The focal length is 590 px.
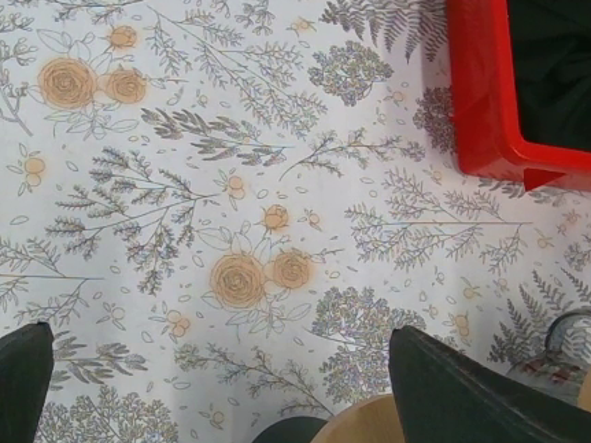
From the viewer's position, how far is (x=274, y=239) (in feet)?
1.397

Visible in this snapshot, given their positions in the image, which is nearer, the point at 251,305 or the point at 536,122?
the point at 251,305

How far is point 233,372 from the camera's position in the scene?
15.27 inches

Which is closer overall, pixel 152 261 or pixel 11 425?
pixel 11 425

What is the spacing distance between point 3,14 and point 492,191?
1.311 ft

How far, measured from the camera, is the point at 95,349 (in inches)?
14.16

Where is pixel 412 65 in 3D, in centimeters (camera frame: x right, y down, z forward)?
(9.5, -13.0, 51.5)

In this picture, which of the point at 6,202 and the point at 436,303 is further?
the point at 436,303

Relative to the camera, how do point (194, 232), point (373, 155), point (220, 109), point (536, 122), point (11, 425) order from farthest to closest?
1. point (536, 122)
2. point (373, 155)
3. point (220, 109)
4. point (194, 232)
5. point (11, 425)

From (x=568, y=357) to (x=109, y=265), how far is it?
0.339m

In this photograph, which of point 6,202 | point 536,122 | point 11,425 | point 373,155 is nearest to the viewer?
point 11,425

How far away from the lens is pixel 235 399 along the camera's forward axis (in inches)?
15.08

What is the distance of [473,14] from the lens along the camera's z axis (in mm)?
484

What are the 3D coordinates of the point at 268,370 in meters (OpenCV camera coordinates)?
(-0.019, 0.102, 0.397)

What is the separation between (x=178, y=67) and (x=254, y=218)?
0.126m

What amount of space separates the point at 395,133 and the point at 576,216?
178 millimetres

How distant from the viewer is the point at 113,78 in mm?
416

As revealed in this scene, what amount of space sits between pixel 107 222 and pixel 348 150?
0.194m

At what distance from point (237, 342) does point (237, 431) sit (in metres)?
0.058

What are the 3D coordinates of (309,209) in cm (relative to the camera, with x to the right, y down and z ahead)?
(0.9, -0.9, 44.3)

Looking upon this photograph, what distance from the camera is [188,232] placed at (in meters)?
0.404

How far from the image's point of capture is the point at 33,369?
5.11 inches

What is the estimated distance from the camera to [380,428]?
0.854ft
